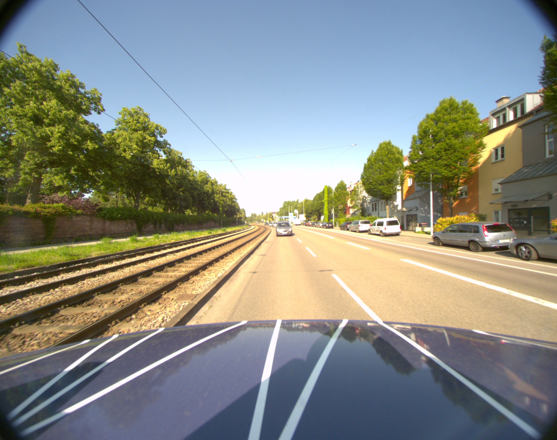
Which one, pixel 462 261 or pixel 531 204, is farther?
pixel 531 204

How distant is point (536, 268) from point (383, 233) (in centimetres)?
1282

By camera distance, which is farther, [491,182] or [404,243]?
[491,182]

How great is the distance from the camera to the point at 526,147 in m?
13.8

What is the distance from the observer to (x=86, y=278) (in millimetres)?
6456

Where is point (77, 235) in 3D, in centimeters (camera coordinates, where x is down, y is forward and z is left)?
(102, 1481, 1530)

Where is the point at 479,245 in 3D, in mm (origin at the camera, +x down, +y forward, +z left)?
(1173, 9962, -10175)

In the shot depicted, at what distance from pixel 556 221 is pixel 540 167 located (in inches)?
196

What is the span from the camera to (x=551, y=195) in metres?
11.3

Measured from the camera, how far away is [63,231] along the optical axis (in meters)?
13.8

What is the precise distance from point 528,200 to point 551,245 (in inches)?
279

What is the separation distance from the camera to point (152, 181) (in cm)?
2730

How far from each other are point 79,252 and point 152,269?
4725 mm

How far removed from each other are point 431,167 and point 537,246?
36.7 ft

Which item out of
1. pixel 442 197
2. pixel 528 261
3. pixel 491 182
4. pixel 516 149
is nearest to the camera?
pixel 528 261

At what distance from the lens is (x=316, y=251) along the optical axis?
10676 mm

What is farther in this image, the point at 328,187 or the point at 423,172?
the point at 328,187

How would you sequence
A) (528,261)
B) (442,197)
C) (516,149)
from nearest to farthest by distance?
(528,261) → (516,149) → (442,197)

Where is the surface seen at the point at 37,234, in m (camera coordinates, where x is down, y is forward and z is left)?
(0.79, 12.25, 15.19)

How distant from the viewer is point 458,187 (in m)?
17.5

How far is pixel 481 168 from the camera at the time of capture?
17985mm

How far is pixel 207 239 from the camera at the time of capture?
18.8 m

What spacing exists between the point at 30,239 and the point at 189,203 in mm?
25097
